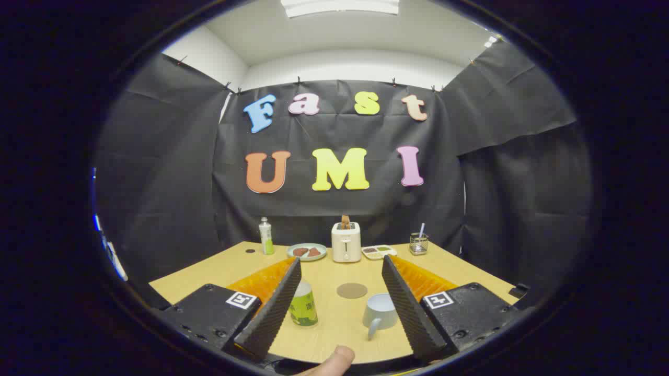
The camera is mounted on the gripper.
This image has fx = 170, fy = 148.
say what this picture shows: A two-jawed gripper reaches over a light wooden table with cups, a toaster and other tabletop items, in front of black curtains with colorful letters.
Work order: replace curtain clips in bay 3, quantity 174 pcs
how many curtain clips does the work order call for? It calls for 174 pcs.
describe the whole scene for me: It's a fisheye view of a light wooden table enclosed by black fabric, with large colorful letters spelling "Fast UMI" on the back. On the table are a toaster, a bottle, a plate, a divided tray, a clear container and a couple of cups. Two dark gripper jaws with square markers come in from the bottom, and part of a hand shows at the lower edge.
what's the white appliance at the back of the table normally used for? Toasting bread
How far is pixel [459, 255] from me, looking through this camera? The z-distance from the camera to pixel [459, 255] is 37.6 inches.
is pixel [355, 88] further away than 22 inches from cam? Yes.
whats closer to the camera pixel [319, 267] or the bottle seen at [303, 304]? Between pixel [319, 267] and the bottle seen at [303, 304], the one closer to the camera is the bottle seen at [303, 304].
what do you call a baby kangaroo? A joey
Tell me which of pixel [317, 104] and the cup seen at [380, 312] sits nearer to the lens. Of pixel [317, 104] and the cup seen at [380, 312], the camera is closer to the cup seen at [380, 312].
